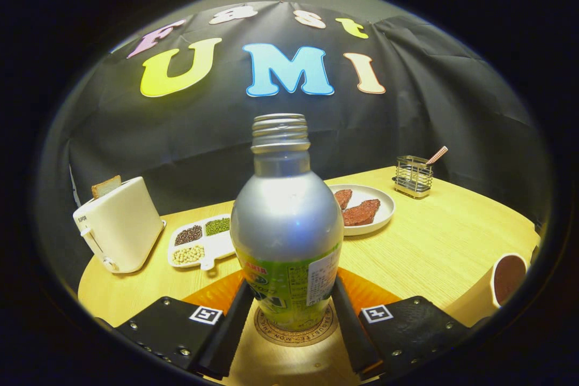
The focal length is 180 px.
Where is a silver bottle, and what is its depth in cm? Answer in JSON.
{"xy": [286, 217], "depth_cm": 7.4}
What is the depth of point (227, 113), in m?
0.427
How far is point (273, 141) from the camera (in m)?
0.074
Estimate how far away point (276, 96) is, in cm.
45.5
